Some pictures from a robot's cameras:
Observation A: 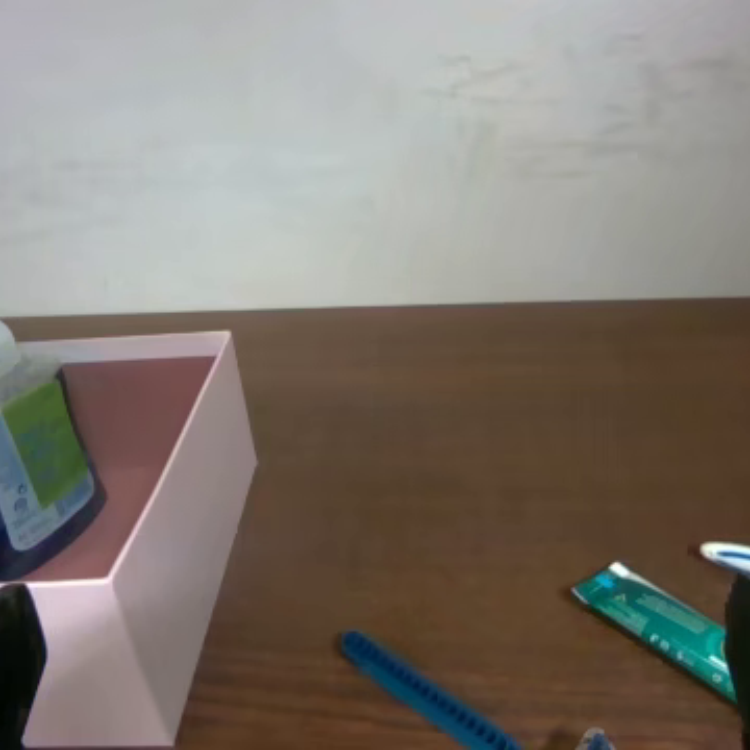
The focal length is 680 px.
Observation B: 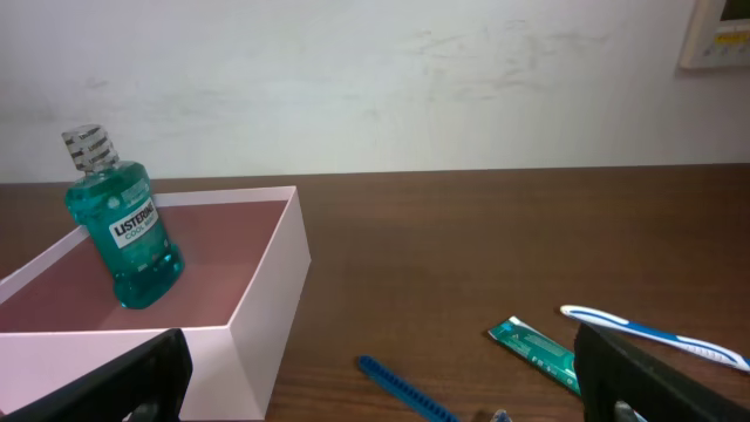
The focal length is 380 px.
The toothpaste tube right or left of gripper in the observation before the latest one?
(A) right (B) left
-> A
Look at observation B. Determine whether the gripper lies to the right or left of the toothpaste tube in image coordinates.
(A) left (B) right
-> A
